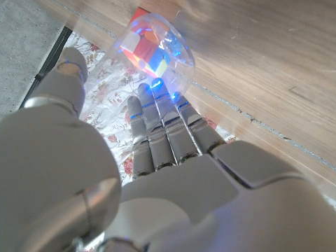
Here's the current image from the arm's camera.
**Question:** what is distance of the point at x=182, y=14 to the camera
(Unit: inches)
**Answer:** 6.1

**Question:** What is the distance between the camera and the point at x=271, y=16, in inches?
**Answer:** 4.2

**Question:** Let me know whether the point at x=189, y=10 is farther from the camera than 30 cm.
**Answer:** No.

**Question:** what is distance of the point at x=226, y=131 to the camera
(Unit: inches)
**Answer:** 21.3

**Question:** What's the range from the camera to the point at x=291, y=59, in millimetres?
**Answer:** 126

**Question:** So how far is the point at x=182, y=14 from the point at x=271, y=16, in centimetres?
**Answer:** 8.1

